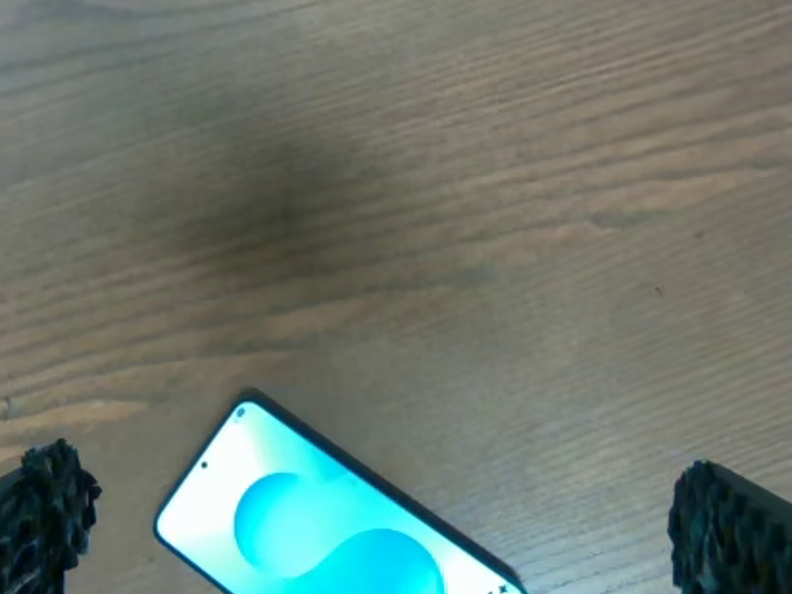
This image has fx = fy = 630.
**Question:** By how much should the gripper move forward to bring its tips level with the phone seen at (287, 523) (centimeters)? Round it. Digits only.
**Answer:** 13

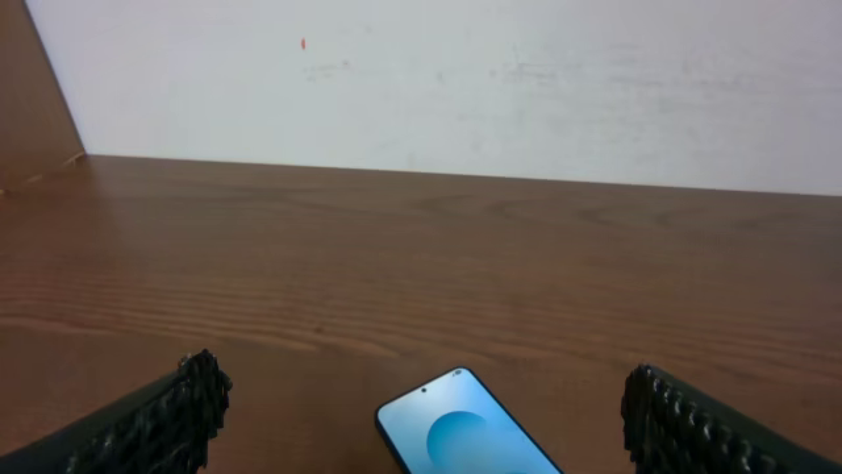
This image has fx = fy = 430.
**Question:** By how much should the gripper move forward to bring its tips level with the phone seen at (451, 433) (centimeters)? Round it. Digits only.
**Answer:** 11

